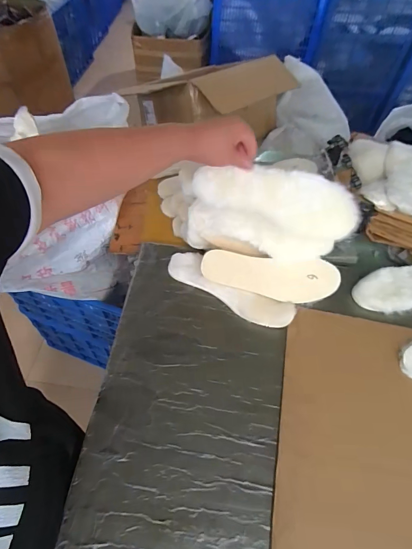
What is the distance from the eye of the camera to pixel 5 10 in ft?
6.67

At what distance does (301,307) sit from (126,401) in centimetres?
38.6

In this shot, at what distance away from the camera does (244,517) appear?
44.8 cm

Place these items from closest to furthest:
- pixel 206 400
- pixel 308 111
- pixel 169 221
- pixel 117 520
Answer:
pixel 117 520, pixel 206 400, pixel 169 221, pixel 308 111

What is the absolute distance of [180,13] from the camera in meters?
2.07

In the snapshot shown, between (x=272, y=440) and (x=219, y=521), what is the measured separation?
0.469 feet

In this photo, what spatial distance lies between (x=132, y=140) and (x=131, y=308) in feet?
1.11

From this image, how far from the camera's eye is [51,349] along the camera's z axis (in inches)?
52.90

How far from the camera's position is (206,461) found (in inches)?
19.18

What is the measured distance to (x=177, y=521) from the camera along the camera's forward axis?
43.6cm

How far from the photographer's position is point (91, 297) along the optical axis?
2.822ft

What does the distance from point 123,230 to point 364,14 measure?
2124 mm

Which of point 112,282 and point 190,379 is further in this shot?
point 112,282

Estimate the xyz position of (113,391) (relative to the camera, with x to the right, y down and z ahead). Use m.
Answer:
(-0.161, 0.204, 0.535)

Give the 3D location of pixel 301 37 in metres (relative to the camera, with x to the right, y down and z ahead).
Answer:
(0.553, -1.398, 2.058)

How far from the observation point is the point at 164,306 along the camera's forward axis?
64.9 centimetres

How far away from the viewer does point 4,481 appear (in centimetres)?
23.2

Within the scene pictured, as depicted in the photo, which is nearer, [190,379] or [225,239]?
[190,379]

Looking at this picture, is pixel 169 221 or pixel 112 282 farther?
pixel 112 282

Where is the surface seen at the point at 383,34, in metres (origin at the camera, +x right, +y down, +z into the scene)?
(1.036, -1.412, 2.087)

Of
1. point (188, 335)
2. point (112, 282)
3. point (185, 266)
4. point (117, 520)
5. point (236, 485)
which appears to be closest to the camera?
point (117, 520)

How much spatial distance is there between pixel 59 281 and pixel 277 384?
0.59m

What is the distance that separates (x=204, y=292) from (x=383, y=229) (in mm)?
427
